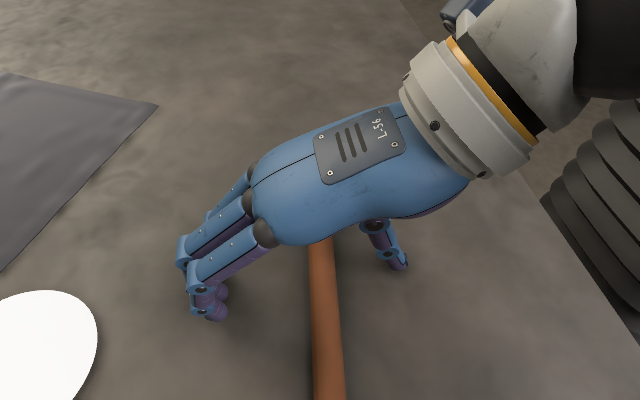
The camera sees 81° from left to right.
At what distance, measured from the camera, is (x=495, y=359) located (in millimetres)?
258

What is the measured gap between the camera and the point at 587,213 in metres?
0.596

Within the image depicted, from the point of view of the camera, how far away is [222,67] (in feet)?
1.569

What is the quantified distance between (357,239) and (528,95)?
204 millimetres

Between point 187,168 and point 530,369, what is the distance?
0.324 metres

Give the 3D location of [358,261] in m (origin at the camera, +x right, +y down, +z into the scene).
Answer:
(0.031, 0.049, 0.303)

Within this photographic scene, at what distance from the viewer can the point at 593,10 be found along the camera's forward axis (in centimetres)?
11.2

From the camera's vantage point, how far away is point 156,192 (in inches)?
13.40

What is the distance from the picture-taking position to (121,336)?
0.257m

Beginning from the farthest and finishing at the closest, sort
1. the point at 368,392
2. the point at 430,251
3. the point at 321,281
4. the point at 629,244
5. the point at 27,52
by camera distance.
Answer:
1. the point at 629,244
2. the point at 27,52
3. the point at 430,251
4. the point at 321,281
5. the point at 368,392

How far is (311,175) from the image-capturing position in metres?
0.173

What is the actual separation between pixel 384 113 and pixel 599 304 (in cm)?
24.6

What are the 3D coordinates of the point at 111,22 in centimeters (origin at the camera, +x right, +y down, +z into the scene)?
(-30.0, -25.5, 54.2)

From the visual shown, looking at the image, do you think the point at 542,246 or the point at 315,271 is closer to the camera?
the point at 315,271

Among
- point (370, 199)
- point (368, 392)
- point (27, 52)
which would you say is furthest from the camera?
point (27, 52)

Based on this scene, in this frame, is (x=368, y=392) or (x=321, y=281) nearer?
(x=368, y=392)

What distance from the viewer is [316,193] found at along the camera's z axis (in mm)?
169

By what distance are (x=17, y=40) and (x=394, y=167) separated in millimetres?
584

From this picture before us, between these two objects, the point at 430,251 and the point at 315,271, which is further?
the point at 430,251

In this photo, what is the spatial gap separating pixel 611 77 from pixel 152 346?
282mm

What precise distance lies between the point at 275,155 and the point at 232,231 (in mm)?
47

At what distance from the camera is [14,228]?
30.8cm

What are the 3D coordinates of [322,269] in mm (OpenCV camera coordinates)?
(2, 51, 274)
